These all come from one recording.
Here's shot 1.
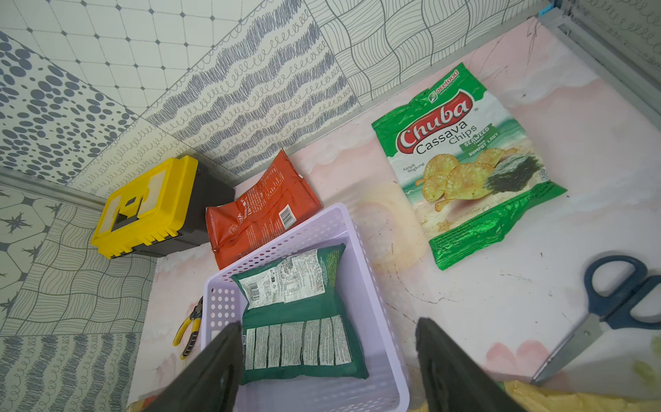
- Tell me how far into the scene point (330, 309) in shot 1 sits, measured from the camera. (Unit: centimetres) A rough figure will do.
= 37
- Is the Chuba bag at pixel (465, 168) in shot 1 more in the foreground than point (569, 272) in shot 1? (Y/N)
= N
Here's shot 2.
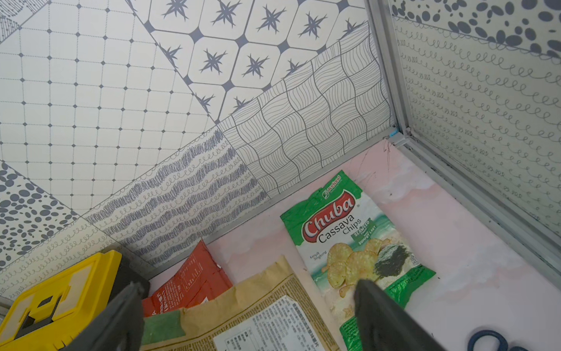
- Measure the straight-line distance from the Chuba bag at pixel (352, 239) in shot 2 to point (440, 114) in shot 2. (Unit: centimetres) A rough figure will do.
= 30
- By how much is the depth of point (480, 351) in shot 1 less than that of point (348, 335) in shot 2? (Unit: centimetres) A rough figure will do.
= 16
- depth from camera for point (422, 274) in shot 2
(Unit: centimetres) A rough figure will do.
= 46
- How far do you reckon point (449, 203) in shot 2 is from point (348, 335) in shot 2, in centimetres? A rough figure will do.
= 29
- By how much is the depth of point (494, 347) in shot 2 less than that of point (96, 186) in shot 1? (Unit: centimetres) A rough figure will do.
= 27
